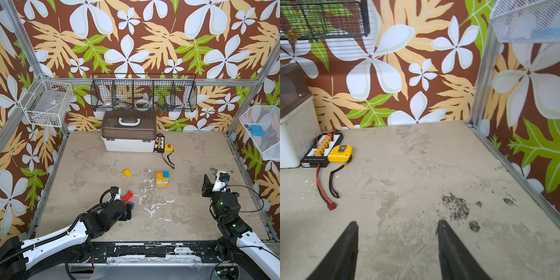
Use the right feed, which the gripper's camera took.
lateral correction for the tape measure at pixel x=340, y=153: left
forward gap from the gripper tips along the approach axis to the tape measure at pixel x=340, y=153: 300 millimetres
